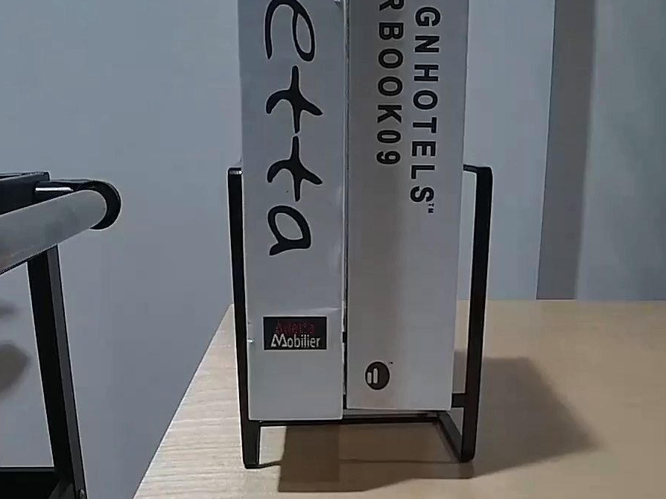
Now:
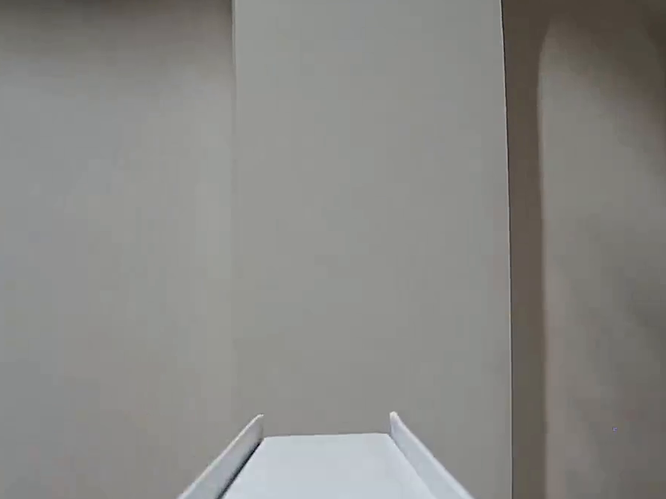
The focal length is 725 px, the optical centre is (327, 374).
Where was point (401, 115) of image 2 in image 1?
out of view
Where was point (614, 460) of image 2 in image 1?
[651, 182]
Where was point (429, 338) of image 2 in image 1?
[476, 43]
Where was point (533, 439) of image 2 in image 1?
[574, 156]
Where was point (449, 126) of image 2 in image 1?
out of view
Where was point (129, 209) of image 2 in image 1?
out of view
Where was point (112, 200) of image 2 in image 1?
out of view
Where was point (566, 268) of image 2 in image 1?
out of view
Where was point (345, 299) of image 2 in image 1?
hidden
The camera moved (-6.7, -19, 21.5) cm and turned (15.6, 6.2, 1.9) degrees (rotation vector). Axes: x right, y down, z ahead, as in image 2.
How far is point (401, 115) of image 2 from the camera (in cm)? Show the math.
Same point in image 1: out of view, so can't triangulate
Depth by eye ≈ 128.3 cm
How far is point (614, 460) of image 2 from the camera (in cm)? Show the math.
Same point in image 1: (651, 182)
Lens distortion: too large to triangulate
Depth by eye ≈ 155.7 cm
